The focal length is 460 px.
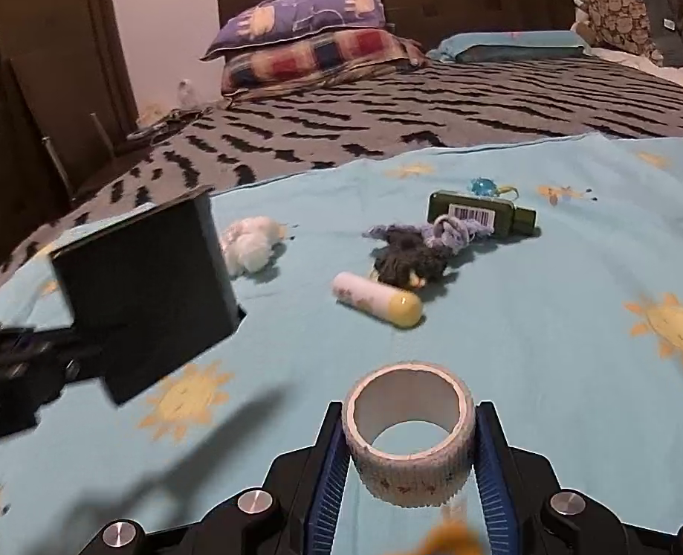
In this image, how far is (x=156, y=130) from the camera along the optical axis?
5.766ft

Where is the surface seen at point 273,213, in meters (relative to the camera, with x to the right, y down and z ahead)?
(-0.075, -0.069, 0.494)

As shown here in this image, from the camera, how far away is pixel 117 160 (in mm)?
1640

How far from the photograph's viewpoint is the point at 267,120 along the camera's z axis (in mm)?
1144

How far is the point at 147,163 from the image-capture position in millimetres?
1055

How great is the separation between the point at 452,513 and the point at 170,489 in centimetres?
14.1

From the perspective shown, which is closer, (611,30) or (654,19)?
(654,19)

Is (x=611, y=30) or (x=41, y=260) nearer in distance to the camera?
(x=41, y=260)

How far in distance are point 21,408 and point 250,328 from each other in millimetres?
208

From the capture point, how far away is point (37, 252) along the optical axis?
0.641m

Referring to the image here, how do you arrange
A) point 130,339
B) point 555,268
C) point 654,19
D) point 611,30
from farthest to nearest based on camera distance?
point 611,30, point 654,19, point 555,268, point 130,339

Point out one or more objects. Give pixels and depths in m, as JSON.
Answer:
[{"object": "crumpled white tissue", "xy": [254, 242], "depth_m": 0.377}, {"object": "white tape roll", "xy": [412, 436], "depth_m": 0.189}, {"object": "barcode", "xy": [475, 213], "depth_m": 0.328}]

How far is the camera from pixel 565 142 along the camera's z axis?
507mm

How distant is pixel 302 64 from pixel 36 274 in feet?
3.864

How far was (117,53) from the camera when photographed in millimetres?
1823

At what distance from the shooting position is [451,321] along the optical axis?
0.866 feet

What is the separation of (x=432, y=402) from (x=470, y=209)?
0.780 feet

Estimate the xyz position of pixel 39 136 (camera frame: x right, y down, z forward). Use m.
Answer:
(-1.067, -0.496, 1.287)
